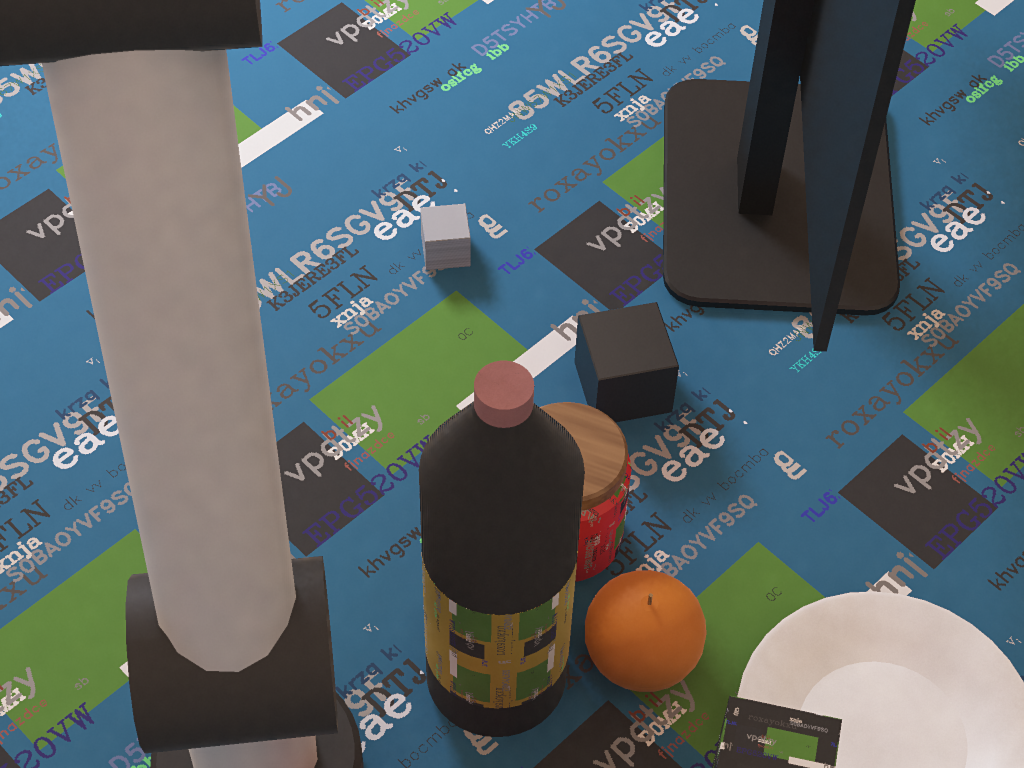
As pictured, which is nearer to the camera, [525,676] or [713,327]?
[525,676]

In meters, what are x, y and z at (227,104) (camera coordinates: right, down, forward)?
(-0.115, -0.113, 0.780)

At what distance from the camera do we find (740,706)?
1.008 meters

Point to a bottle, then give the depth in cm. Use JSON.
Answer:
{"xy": [499, 556], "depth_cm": 101.2}

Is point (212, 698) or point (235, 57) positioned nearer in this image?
point (212, 698)

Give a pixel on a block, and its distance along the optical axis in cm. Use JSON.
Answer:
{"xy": [626, 362], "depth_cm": 128.8}

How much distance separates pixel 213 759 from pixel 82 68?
47.0 cm

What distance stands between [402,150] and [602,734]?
1.640 feet

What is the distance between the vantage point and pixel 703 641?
1183 mm

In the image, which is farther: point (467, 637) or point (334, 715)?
point (467, 637)

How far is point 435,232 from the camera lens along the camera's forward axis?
138.0 cm

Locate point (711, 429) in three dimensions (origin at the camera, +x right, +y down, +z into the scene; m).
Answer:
(0.136, 0.031, 1.326)

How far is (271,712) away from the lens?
1.003 metres

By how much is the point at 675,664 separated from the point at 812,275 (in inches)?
10.05

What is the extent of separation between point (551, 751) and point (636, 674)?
0.241ft

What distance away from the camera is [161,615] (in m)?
0.983

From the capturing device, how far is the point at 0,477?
1.292 metres

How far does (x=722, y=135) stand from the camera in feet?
4.825

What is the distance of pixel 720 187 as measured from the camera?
4.725 feet
